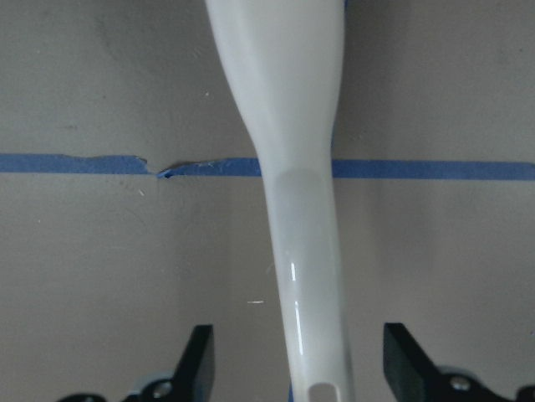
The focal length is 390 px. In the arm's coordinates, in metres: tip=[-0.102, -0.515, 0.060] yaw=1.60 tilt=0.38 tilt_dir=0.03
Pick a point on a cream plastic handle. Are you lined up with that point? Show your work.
Cream plastic handle: at (279, 46)
Spot straight below the gripper: (298, 343)
Gap right in the picture ≈ -0.007 m
Gap up in the picture ≈ 0.114 m
Picture right, in the arm's axes = (cos(yaw), sin(yaw)) = (cos(1.60), sin(1.60)) = (-0.029, 1.000)
Picture up, in the arm's axes = (-sin(yaw), cos(yaw)) = (-1.000, -0.029)
Move = gap right × picture right + gap up × picture up = -0.007 × (-0.029, 1.000) + 0.114 × (-1.000, -0.029) = (-0.114, -0.010) m
Target = tip + move = (-0.102, -0.515) + (-0.114, -0.010) = (-0.216, -0.525) m
Length of the move = √((-0.114)² + (-0.010)²) = 0.114 m
Lined up (within 0.02 m)? 0.114 ≥ 0.02, so no
